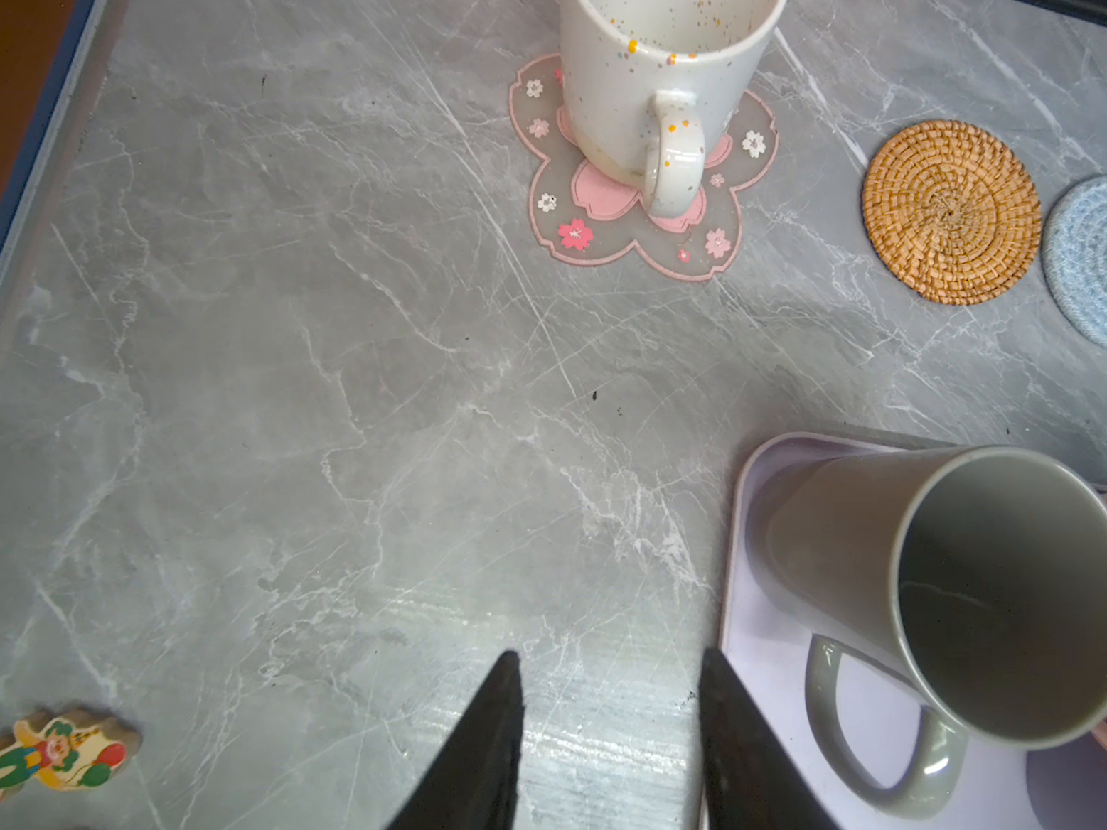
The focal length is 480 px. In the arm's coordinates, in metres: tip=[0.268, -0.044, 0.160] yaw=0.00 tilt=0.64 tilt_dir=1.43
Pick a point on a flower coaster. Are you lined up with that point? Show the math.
Flower coaster: pixel (588, 216)
Going straight down, the gripper lands at: (576, 567)
Offset right in the picture ≈ 0.005 m
Offset up in the picture ≈ 0.176 m
Picture right, in the arm's axes = (cos(yaw), sin(yaw)) = (cos(0.00), sin(0.00)) = (1.000, 0.000)
Picture up, in the arm's axes = (-sin(yaw), cos(yaw)) = (0.000, 1.000)
Move = offset right × picture right + offset up × picture up = 0.005 × (1.000, 0.000) + 0.176 × (0.000, 1.000) = (0.005, 0.176) m
Goal = tip + move = (0.268, -0.044) + (0.005, 0.176) = (0.273, 0.132) m
Length of the move = √(0.005² + 0.176²) = 0.176 m
Lined up (within 0.02 m)? 0.176 ≥ 0.02, so no
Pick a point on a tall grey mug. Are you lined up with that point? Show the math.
Tall grey mug: pixel (948, 563)
Going straight down, the gripper lands at: (576, 567)
Offset right in the picture ≈ 0.160 m
Offset up in the picture ≈ 0.006 m
Picture right, in the arm's axes = (cos(yaw), sin(yaw)) = (cos(0.00), sin(0.00)) = (1.000, 0.000)
Picture up, in the arm's axes = (-sin(yaw), cos(yaw)) = (0.000, 1.000)
Move = offset right × picture right + offset up × picture up = 0.160 × (1.000, 0.000) + 0.006 × (0.000, 1.000) = (0.160, 0.006) m
Goal = tip + move = (0.268, -0.044) + (0.160, 0.006) = (0.428, -0.038) m
Length of the move = √(0.160² + 0.006²) = 0.160 m
Lined up (within 0.02 m)? 0.160 ≥ 0.02, so no
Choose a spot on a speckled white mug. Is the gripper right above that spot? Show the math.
Speckled white mug: pixel (654, 142)
Going straight down, the gripper lands at: (576, 567)
Offset right in the picture ≈ 0.026 m
Offset up in the picture ≈ 0.161 m
Picture right, in the arm's axes = (cos(yaw), sin(yaw)) = (cos(0.00), sin(0.00)) = (1.000, 0.000)
Picture up, in the arm's axes = (-sin(yaw), cos(yaw)) = (0.000, 1.000)
Move = offset right × picture right + offset up × picture up = 0.026 × (1.000, 0.000) + 0.161 × (0.000, 1.000) = (0.026, 0.161) m
Goal = tip + move = (0.268, -0.044) + (0.026, 0.161) = (0.294, 0.117) m
Length of the move = √(0.026² + 0.161²) = 0.163 m
Lined up (within 0.02 m)? 0.163 ≥ 0.02, so no
